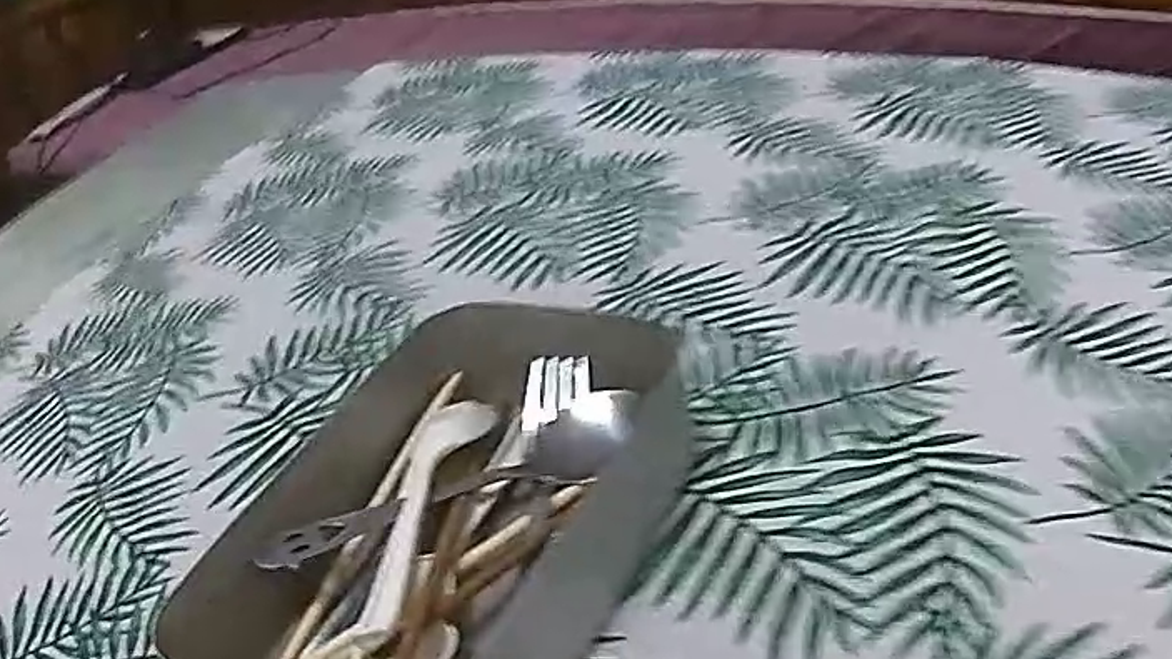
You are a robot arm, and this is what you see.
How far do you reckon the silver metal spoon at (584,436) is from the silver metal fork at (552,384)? around 1.2 inches
